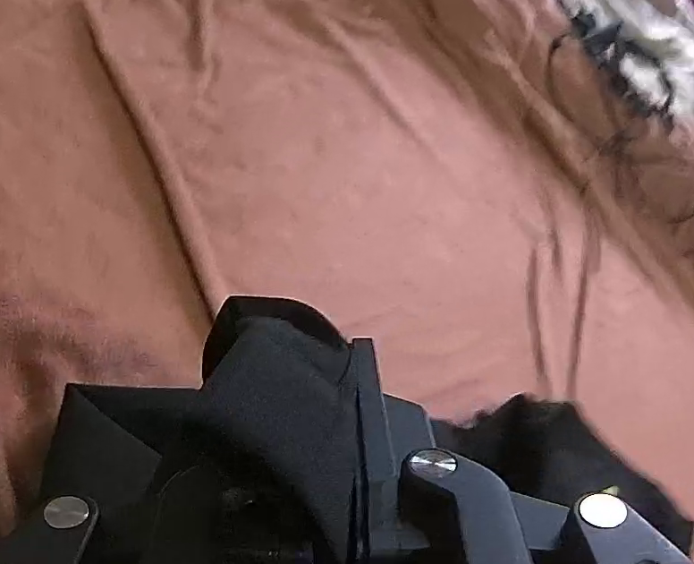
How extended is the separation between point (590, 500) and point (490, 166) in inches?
16.93

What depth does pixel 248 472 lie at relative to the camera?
82 millimetres

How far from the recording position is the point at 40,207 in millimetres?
219

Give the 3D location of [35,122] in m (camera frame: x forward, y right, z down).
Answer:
(0.234, -0.156, -0.076)

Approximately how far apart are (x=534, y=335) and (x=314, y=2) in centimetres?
32.4

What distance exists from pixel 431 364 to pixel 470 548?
0.854 feet

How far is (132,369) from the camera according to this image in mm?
213

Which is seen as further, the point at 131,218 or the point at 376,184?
the point at 376,184

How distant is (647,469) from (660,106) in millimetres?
474

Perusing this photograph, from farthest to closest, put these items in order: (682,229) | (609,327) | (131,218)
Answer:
(682,229) > (609,327) > (131,218)

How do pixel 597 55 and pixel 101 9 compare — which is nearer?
pixel 101 9

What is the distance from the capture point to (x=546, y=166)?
53.2 centimetres

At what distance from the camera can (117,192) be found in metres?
0.248

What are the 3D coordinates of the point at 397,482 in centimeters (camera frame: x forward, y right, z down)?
(8.4, 0.8, 3.2)

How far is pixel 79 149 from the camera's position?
244mm

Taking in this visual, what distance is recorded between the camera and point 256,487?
80 millimetres

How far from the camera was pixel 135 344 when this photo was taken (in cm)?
21.9

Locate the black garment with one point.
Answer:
(289, 397)
